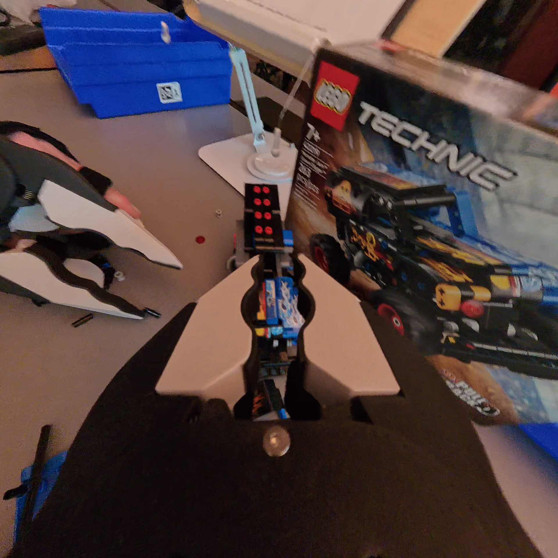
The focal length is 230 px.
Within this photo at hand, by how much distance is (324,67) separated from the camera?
0.146 meters

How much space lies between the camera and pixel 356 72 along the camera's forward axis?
5.36 inches

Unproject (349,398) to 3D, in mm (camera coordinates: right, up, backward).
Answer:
(19, -32, -62)

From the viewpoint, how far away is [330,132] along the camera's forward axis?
16.6cm

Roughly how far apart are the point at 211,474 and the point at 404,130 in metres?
0.174

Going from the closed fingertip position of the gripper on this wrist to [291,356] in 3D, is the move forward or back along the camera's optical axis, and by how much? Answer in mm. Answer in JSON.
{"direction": "forward", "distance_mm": 63}

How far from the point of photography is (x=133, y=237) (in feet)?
0.597

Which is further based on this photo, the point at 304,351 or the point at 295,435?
the point at 304,351

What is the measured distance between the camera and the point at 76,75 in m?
0.362

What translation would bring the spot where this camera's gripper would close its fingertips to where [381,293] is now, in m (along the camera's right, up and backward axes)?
(0.090, -0.027, -0.055)

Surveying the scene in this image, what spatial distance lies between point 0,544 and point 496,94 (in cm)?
37.8

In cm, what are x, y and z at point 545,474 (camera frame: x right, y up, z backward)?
(21.8, -16.0, -19.1)

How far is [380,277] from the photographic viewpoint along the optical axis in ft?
0.650

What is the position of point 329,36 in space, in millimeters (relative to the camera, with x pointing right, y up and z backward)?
(43, 208, -201)

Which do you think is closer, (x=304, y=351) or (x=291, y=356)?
(x=304, y=351)

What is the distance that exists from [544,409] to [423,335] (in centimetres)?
8.0

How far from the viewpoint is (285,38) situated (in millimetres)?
212

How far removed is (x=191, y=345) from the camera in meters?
0.075

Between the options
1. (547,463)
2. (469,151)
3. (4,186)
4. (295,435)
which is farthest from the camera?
(547,463)

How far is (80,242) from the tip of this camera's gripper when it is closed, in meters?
0.229

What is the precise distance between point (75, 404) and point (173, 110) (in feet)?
1.762

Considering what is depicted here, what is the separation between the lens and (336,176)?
180 millimetres

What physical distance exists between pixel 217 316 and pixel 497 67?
4.754 feet

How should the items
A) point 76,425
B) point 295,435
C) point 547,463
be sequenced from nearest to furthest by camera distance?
point 295,435
point 76,425
point 547,463

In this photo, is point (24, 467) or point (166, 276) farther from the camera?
point (166, 276)

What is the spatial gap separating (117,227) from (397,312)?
236mm

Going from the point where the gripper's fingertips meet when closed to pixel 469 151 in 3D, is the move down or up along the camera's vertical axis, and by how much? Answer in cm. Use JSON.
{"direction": "up", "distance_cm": 5.0}
